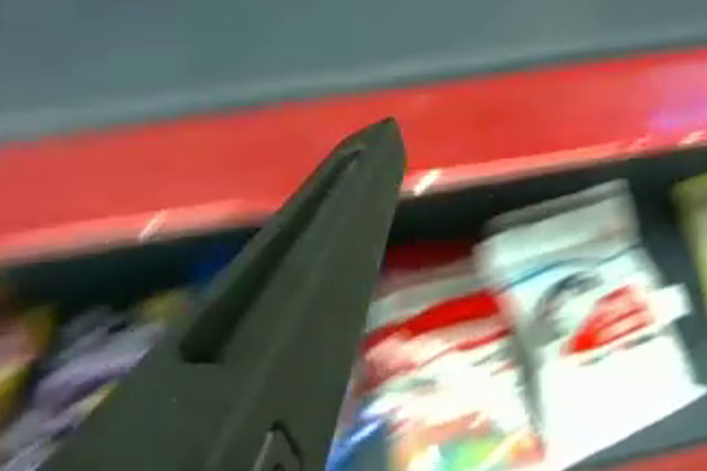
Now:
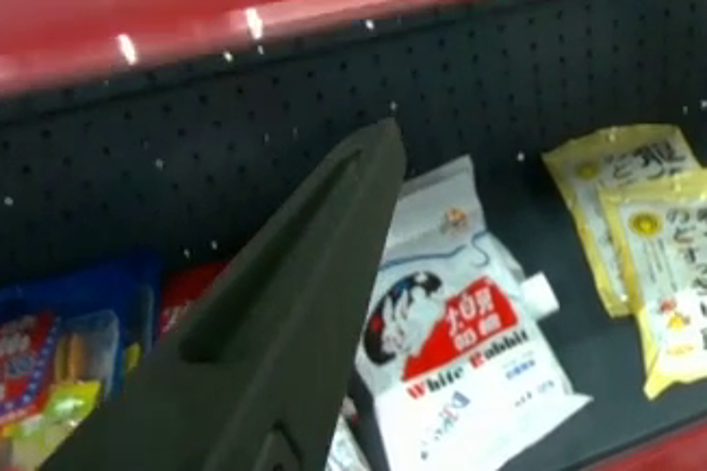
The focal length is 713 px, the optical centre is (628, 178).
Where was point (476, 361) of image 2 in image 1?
[618, 349]
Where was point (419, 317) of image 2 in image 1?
[577, 308]
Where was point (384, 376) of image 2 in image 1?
[548, 351]
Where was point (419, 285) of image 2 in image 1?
[582, 281]
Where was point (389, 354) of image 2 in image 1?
[555, 334]
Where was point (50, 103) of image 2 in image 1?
hidden
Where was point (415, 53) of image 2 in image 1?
hidden
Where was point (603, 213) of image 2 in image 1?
out of view
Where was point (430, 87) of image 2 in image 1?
hidden
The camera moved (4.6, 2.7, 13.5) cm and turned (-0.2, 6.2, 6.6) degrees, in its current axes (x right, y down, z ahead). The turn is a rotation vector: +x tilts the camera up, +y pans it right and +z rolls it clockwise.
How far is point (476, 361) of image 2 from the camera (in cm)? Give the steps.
In image 1: (618, 349)
Lens distortion: small
With the camera's turn undone = (618, 349) rotated by (0.2, -6.2, -6.6) degrees = (560, 352)
Parallax in x = 560 − 476 = 84 px
Pixels from centre = 560 − 628 = -68 px
Depth = (focal length × move right − pixels from centre × move ahead) / parallax = (713 × 4.6 − (-68) × 13.5) / 84 = (3279.8 − (-918)) / 84 = 4197.8 / 84 = 50.0 cm
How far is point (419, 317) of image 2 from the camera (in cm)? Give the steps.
In image 1: (577, 308)
Lens distortion: small
With the camera's turn undone = (577, 308) rotated by (0.2, -6.2, -6.6) degrees = (514, 317)
Parallax in x = 514 − 419 = 95 px
Pixels from centre = 514 − 628 = -114 px
Depth = (focal length × move right − pixels from centre × move ahead) / parallax = (713 × 4.6 − (-114) × 13.5) / 95 = (3279.8 − (-1539)) / 95 = 4818.8 / 95 = 50.7 cm
